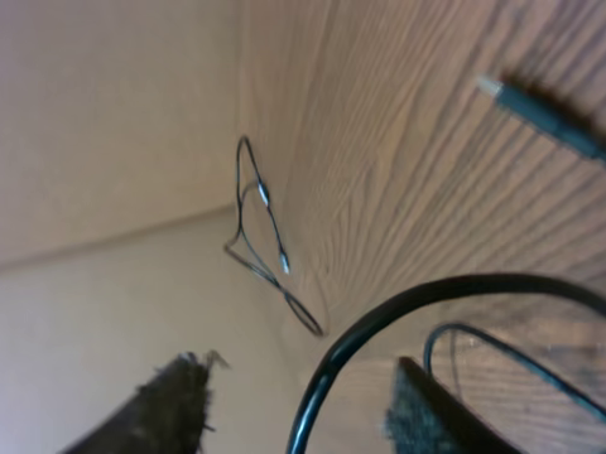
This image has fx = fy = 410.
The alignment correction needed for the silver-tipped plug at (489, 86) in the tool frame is 7 cm right and 5 cm up.
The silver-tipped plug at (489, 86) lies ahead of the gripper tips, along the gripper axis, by 10 cm.
